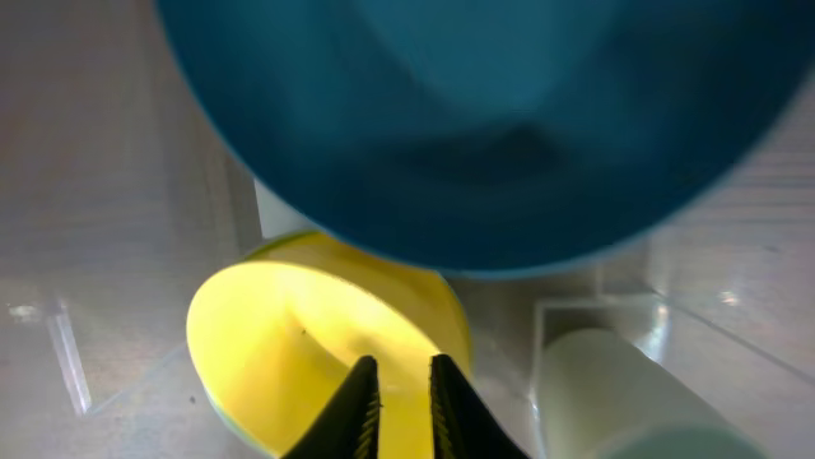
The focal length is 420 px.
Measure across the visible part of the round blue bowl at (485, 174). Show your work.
Physical size ≈ 16.6 cm
Edges: (226, 138), (757, 138)
Apparent size = 757 - 226 = 531 px
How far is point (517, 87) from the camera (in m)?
0.17
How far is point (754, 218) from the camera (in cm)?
21.3
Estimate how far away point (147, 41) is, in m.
0.20
